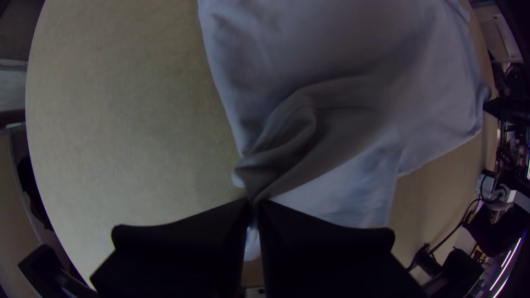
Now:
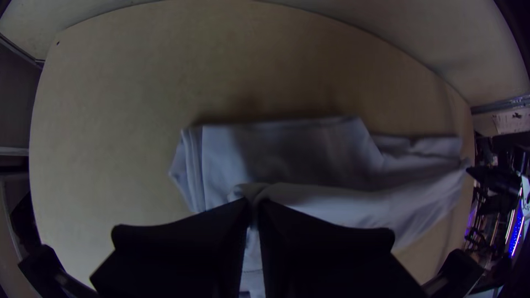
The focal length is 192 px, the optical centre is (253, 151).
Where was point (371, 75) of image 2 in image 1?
out of view
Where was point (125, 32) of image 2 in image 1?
out of view
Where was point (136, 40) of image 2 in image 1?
out of view
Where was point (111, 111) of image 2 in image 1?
out of view
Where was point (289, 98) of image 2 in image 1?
out of view
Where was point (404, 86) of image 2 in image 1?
out of view
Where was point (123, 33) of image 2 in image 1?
out of view
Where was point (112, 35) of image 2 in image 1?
out of view
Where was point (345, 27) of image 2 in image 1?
out of view
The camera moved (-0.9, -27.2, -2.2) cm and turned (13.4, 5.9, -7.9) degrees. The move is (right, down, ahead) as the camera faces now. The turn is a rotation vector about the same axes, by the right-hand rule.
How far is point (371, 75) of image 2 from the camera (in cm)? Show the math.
Match in image 1: out of view, so can't triangulate
Depth by eye ≈ 22.5 cm
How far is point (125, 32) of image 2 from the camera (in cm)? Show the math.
Match in image 1: out of view, so can't triangulate
Depth by eye ≈ 15.7 cm
